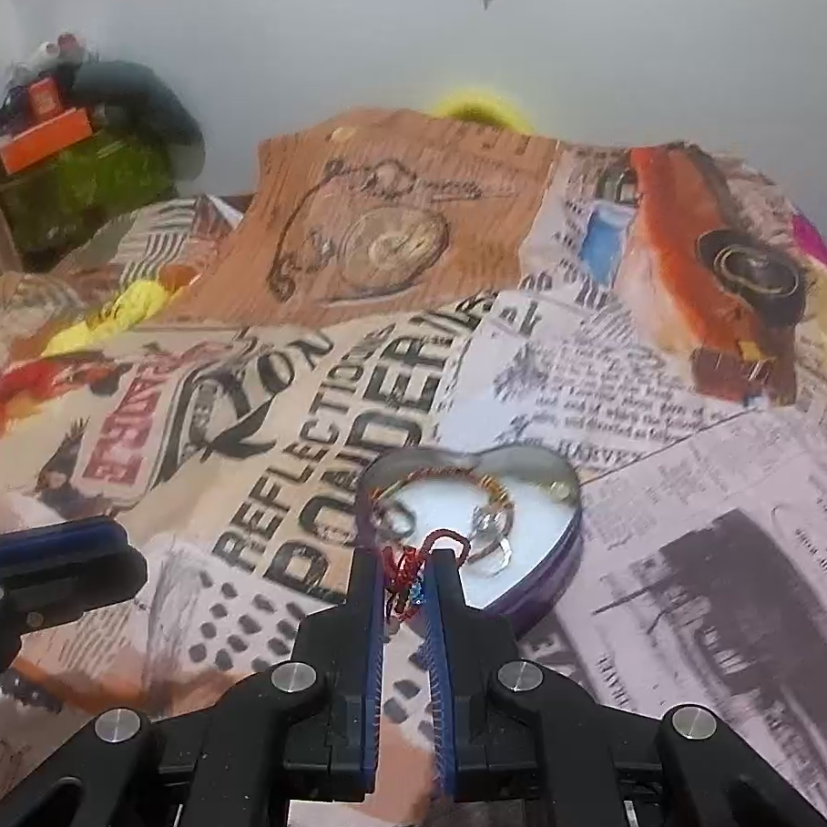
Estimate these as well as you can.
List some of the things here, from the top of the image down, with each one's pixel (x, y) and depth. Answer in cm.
- orange box: [45, 102], 113.1 cm
- yellow cloth: [142, 299], 67.5 cm
- beaded bracelet: [492, 522], 23.7 cm
- heart-shaped box: [530, 595], 20.5 cm

